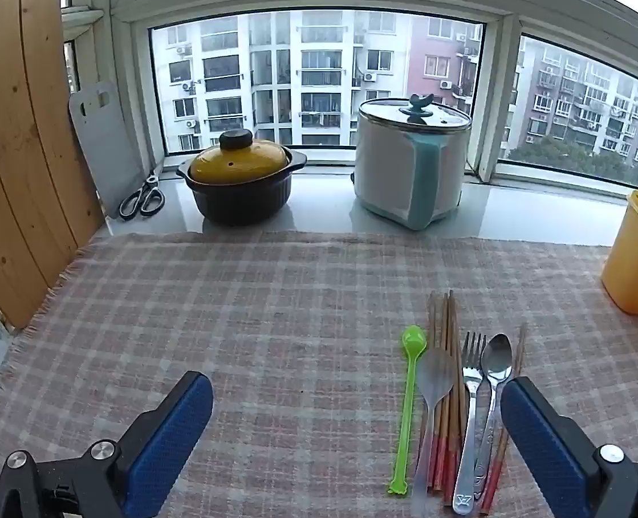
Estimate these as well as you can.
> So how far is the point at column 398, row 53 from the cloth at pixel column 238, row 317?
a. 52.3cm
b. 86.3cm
a. 52.3cm
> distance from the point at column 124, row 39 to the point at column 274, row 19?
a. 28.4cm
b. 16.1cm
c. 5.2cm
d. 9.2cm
a. 28.4cm
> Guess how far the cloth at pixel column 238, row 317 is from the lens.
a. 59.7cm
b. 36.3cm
b. 36.3cm
